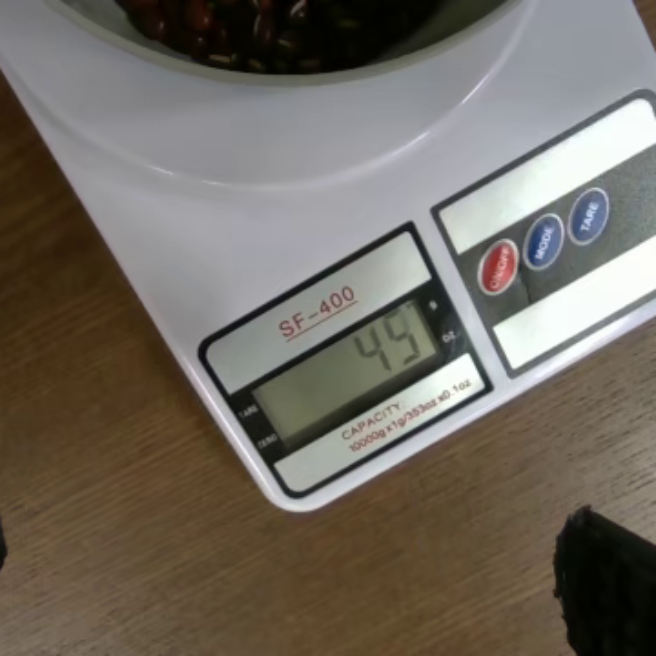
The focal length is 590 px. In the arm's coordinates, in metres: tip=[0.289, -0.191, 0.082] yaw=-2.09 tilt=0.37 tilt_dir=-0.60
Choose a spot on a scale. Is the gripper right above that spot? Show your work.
Scale: at (363, 372)
Going straight down, the gripper lands at: (278, 426)
Error right in the image ≈ 0.023 m
Error up in the image ≈ 0.016 m
Image right, in the arm's axes = (cos(yaw), sin(yaw)) = (cos(-2.09), sin(-2.09)) = (-0.496, -0.868)
Image up, in the arm's axes = (-sin(yaw), cos(yaw)) = (0.868, -0.496)
Move = error right * image right + error up * image up = 0.023 * (-0.496, -0.868) + 0.016 * (0.868, -0.496) = (0.002, -0.028) m
Goal = tip + move = (0.289, -0.191) + (0.002, -0.028) = (0.291, -0.219) m
Length of the move = sqrt(0.002^2 + (-0.028)^2) = 0.028 m
Lined up (within 0.02 m)? 0.028 >= 0.02, so no
